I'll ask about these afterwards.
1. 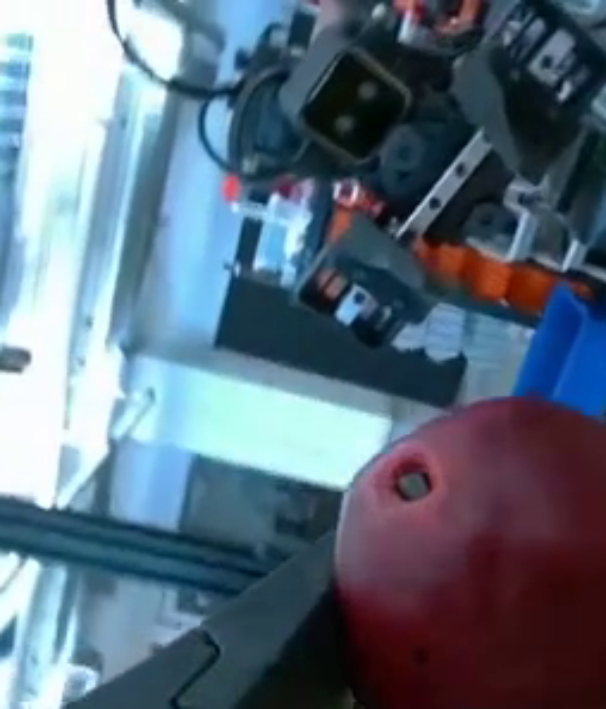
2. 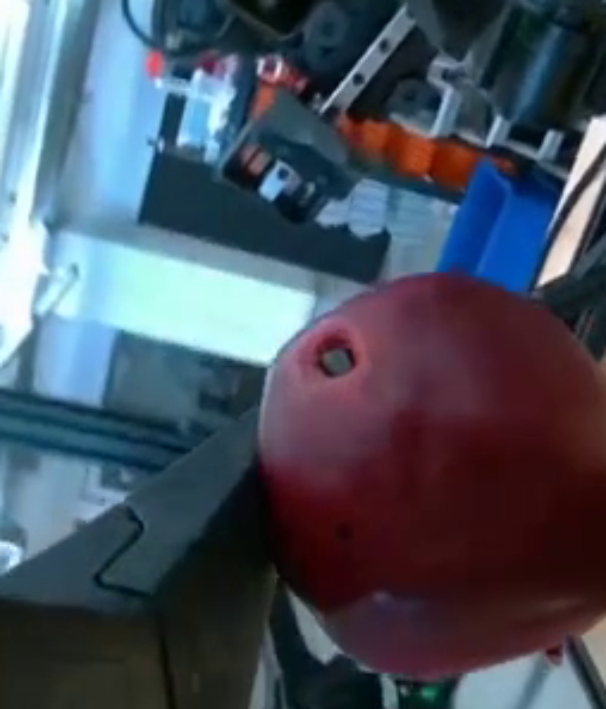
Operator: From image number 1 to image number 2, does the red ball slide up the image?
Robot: Yes
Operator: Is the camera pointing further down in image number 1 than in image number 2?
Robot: No
